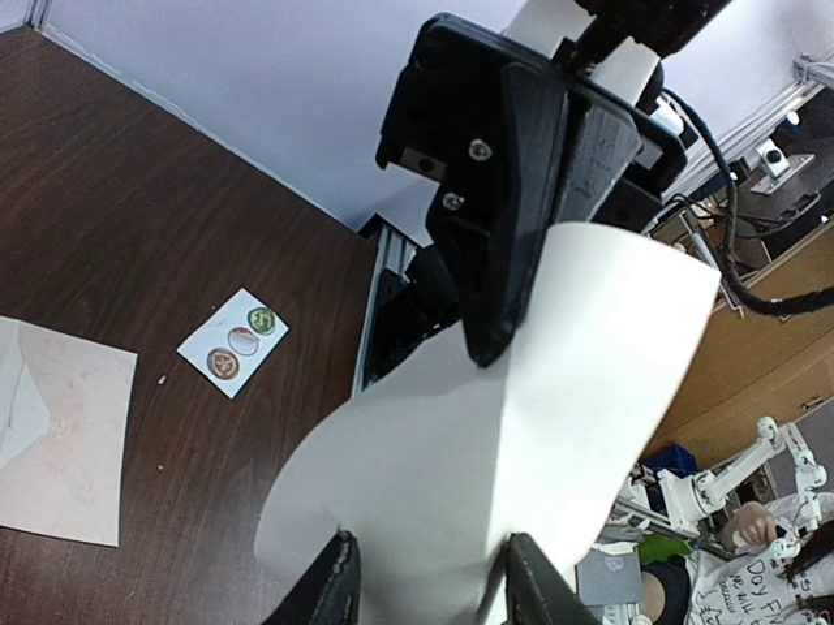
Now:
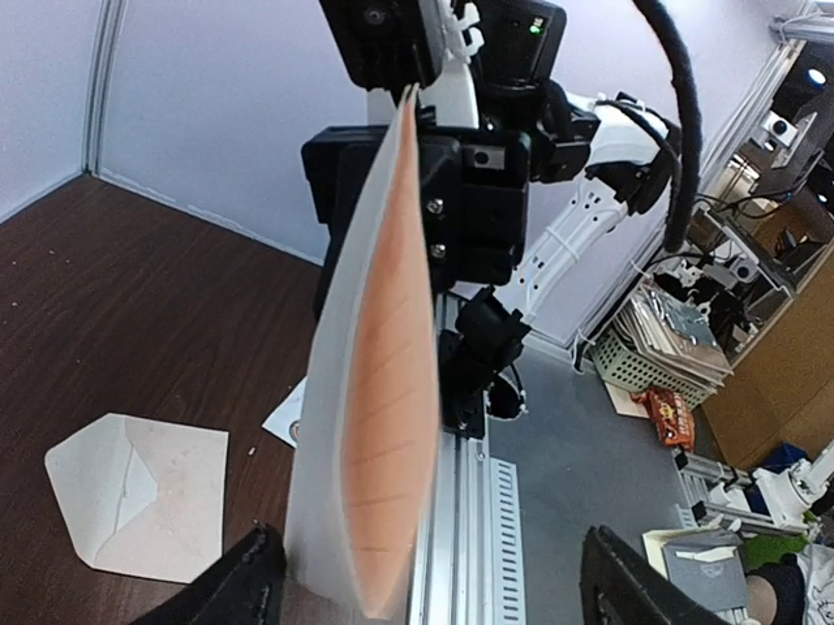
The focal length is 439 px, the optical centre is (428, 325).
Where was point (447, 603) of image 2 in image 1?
hidden
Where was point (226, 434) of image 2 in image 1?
[134, 356]
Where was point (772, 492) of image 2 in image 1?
[673, 495]
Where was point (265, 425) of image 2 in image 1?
[180, 349]
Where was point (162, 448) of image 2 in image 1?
[58, 367]
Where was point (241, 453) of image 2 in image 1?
[150, 382]
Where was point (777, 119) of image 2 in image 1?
[773, 148]
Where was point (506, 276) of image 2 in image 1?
moved
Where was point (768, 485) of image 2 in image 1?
[670, 487]
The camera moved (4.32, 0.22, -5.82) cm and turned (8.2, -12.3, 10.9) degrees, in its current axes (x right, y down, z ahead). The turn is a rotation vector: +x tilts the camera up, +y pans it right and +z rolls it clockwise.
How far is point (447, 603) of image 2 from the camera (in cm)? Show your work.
Match in image 1: hidden, so can't triangulate
Estimated depth ≈ 36.5 cm
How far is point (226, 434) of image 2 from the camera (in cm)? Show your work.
Match in image 1: (134, 356)
Lens distortion: too large to triangulate
Estimated depth ≈ 40.5 cm
